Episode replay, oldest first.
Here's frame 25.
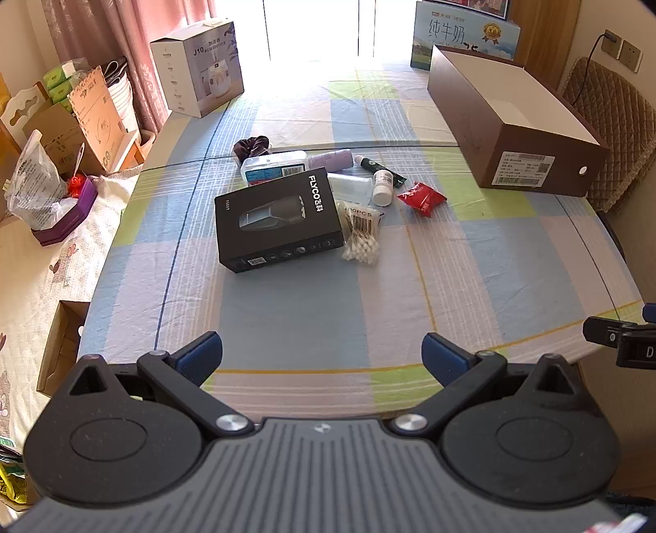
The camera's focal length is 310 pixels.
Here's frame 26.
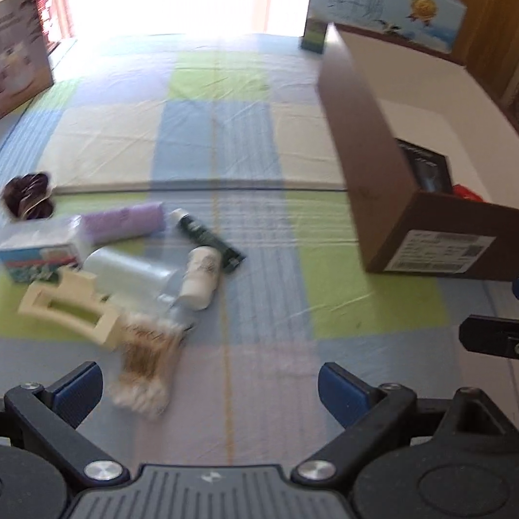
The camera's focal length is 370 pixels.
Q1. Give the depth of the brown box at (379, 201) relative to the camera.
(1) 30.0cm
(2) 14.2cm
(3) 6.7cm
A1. (1)

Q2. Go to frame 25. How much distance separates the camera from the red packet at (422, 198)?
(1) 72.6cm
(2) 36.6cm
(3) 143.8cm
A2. (2)

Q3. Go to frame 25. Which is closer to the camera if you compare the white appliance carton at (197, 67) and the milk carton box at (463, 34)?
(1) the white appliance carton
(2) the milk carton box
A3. (1)

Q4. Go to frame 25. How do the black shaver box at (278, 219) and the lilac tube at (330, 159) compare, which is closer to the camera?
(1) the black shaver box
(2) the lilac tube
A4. (1)

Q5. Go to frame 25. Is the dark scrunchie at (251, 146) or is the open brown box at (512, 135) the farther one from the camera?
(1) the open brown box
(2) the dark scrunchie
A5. (2)

